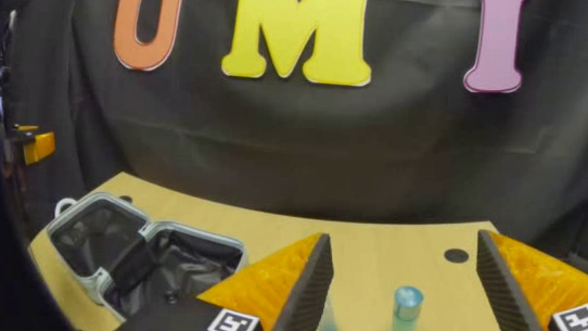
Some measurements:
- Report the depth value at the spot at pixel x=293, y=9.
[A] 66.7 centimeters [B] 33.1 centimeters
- A
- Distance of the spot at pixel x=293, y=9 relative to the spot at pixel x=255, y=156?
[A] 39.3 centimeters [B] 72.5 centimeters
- A
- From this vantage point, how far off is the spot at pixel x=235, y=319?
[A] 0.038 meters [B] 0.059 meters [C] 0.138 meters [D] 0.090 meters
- D
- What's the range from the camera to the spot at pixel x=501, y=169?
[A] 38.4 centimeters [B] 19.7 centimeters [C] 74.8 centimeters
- C
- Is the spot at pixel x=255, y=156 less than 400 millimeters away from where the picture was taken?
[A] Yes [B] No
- B
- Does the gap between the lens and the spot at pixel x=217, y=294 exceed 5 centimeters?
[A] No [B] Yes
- B
